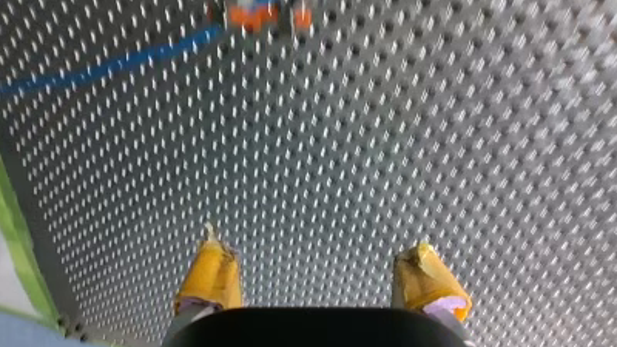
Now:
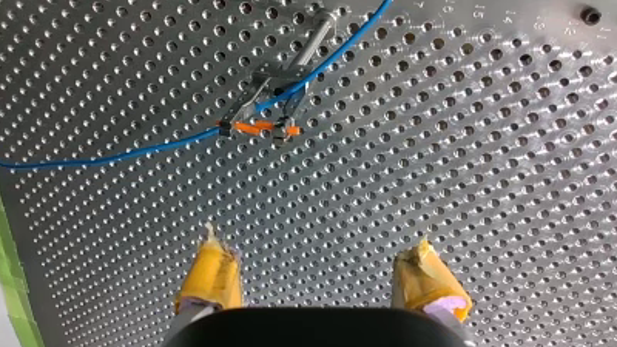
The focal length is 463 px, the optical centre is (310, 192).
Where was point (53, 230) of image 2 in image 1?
[52, 179]
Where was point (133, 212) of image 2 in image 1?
[134, 157]
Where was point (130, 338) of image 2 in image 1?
[138, 293]
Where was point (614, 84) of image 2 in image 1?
out of view
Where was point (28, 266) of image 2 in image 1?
[30, 217]
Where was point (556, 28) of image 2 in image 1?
out of view
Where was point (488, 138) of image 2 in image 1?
[530, 65]
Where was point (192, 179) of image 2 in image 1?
[195, 121]
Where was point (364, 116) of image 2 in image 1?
[387, 42]
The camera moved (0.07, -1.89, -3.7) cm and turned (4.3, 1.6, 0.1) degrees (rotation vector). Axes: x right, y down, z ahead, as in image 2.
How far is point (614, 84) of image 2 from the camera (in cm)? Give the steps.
In image 1: out of view, so can't triangulate
Depth by eye ≈ 31.5 cm
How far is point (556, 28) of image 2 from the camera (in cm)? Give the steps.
In image 1: out of view, so can't triangulate
Depth by eye ≈ 30.3 cm
